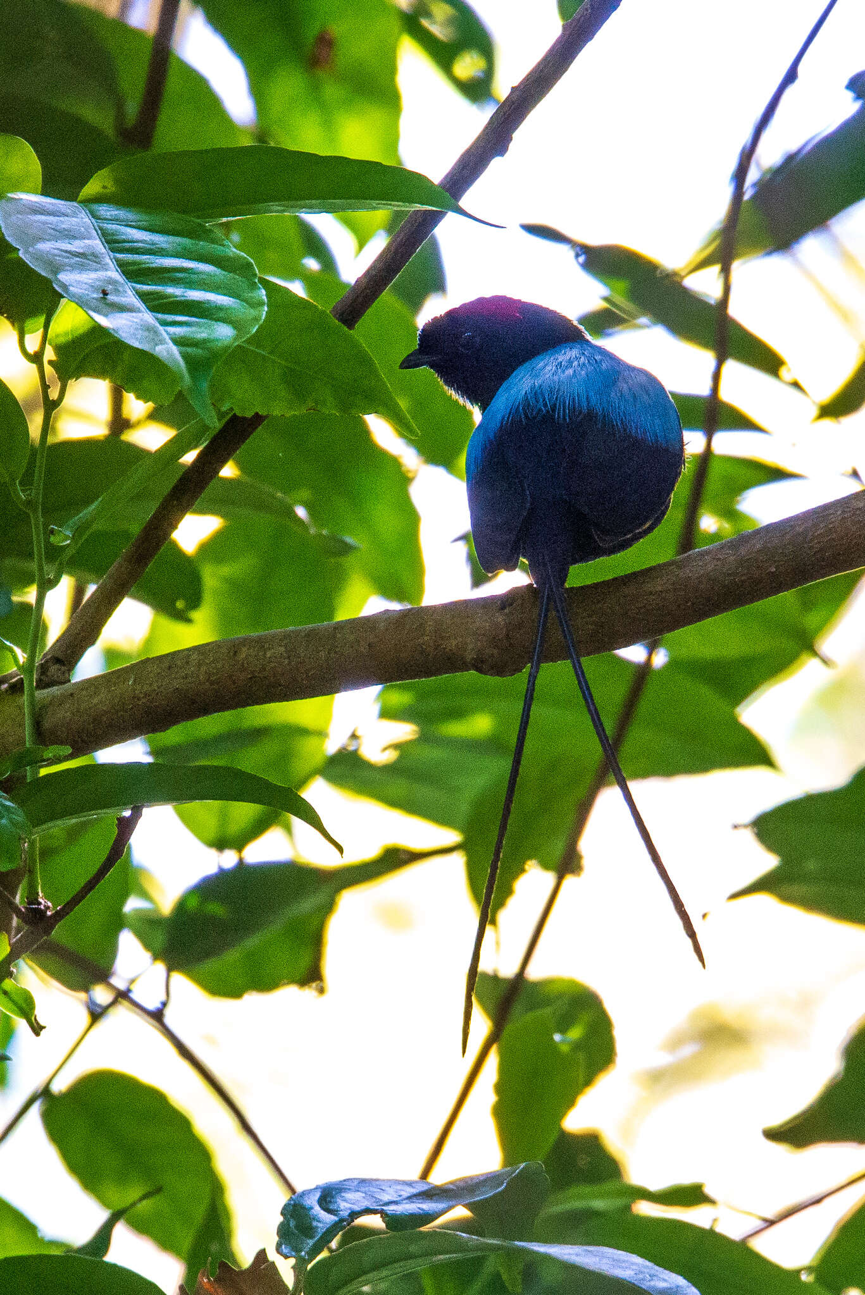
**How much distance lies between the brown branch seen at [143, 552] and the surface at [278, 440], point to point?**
approximately 11.4 cm

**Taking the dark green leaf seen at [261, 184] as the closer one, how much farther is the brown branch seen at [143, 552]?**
approximately 6.6 cm

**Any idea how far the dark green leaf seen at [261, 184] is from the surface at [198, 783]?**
approximately 13.4 cm

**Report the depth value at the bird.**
approximately 42.9 cm

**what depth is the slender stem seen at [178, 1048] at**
approximately 48.8 cm

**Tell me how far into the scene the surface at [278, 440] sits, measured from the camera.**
approximately 53.3 cm

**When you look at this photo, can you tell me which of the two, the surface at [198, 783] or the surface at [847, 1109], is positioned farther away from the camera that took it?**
the surface at [847, 1109]

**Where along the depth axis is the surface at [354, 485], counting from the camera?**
approximately 53.4 cm

